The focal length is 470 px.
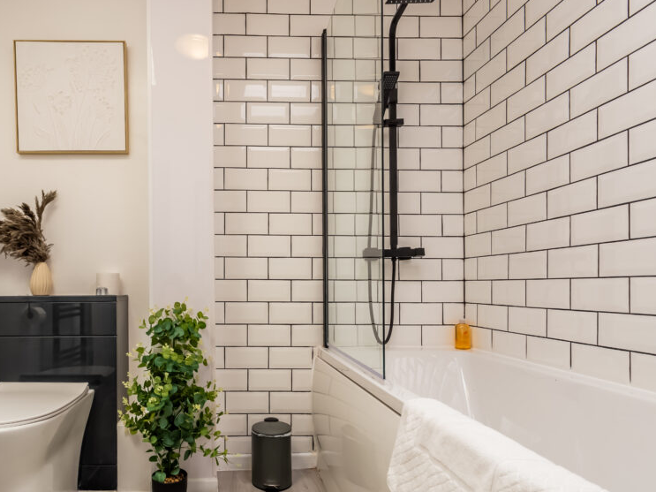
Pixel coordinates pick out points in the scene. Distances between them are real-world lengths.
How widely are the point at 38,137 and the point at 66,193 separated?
1.01 ft

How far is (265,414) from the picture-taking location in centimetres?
233

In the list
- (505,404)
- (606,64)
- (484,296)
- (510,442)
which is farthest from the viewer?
(484,296)

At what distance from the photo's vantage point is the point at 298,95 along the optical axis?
2438 millimetres

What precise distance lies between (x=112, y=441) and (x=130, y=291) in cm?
71

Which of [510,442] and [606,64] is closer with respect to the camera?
[510,442]

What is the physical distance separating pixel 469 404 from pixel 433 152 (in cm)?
125

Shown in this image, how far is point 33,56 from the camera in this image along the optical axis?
7.51 feet

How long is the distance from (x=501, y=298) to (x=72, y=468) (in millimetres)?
2002

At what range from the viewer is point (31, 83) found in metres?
2.29

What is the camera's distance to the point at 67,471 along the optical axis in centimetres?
184

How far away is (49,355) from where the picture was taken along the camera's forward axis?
203 centimetres

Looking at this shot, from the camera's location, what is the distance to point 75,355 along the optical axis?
6.71 feet

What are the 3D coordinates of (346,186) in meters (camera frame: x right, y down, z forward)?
(0.07, -0.23, 1.86)

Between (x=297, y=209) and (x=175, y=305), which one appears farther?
(x=297, y=209)

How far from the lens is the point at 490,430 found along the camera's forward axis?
885mm

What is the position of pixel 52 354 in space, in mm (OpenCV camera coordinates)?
(-1263, 497, 2034)

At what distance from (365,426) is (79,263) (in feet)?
5.58

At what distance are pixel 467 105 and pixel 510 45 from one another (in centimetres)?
40

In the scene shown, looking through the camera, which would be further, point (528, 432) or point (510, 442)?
point (528, 432)

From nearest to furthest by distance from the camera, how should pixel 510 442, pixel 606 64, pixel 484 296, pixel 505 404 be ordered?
pixel 510 442 → pixel 606 64 → pixel 505 404 → pixel 484 296

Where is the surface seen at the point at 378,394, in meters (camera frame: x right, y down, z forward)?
(0.14, 0.42, 1.33)

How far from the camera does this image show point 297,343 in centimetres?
238
